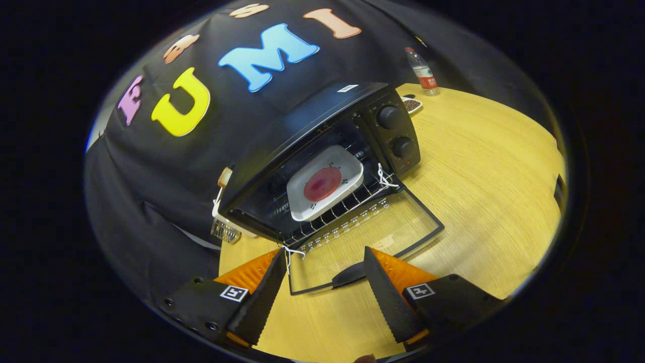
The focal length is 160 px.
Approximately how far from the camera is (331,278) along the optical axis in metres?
0.245

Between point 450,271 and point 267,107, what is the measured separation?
2.508 ft

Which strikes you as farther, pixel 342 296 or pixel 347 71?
pixel 347 71

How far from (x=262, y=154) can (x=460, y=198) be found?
33.3 centimetres

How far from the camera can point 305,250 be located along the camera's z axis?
309mm

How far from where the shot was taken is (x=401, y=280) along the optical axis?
83mm

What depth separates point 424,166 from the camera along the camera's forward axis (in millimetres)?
281

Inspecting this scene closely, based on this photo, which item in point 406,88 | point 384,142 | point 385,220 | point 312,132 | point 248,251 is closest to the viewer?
point 312,132

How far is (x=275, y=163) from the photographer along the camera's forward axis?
0.643 ft

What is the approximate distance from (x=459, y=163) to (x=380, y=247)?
233mm

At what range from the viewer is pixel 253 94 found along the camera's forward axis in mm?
505

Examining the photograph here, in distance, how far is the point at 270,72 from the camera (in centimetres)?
46.6

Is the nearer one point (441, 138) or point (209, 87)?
point (441, 138)

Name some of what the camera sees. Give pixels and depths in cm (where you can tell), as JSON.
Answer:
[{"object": "door handle", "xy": [347, 275], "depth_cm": 20.8}, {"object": "white plate", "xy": [300, 200], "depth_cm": 29.4}, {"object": "wooden table", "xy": [484, 166]}, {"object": "black toaster oven", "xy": [322, 151], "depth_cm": 34.9}]

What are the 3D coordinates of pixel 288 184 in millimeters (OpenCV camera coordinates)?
(-81, -8, 341)

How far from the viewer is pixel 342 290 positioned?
0.221m

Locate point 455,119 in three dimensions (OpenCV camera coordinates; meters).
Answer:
(0.327, -0.202, 0.288)

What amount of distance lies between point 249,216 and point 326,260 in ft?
0.538
